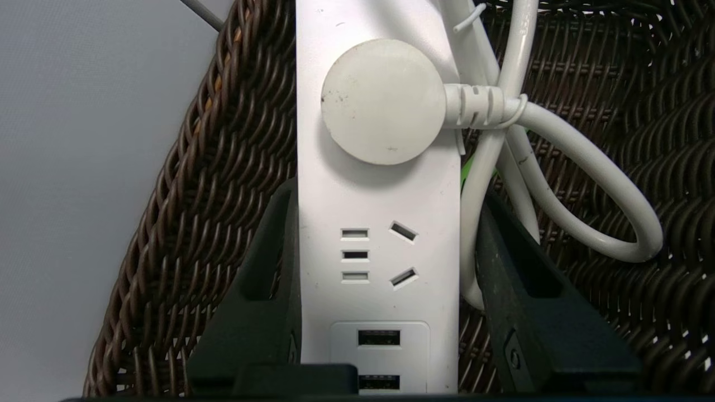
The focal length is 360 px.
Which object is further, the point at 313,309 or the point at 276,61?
the point at 276,61

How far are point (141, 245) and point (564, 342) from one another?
0.150 metres

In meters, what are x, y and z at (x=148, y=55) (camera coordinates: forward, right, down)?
(0.131, -0.076, -0.054)

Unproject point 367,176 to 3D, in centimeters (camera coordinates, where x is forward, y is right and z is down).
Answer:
(11.3, 0.3, -0.8)

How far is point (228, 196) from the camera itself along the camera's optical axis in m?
0.161

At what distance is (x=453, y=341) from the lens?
11.8cm

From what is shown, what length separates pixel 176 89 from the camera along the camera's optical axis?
143mm

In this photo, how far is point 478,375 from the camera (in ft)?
0.570

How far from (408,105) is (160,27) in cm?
10.1

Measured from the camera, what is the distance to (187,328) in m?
0.166

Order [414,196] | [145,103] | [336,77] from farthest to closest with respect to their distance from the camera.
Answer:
[145,103], [414,196], [336,77]

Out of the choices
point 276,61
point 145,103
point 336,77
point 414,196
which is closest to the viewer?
point 336,77

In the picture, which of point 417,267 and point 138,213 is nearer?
point 417,267

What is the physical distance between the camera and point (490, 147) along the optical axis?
0.355ft

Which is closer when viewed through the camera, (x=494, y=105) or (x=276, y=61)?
(x=494, y=105)

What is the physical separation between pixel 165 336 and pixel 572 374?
0.159 m

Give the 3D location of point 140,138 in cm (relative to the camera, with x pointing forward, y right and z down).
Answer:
(13.8, -8.4, -2.5)

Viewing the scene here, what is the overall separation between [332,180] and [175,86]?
3.18 inches

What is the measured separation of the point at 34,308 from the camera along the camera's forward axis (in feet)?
0.423

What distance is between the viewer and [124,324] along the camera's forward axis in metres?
0.145

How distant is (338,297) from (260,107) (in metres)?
0.093

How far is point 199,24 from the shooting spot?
142 millimetres

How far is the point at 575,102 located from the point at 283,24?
0.147 metres
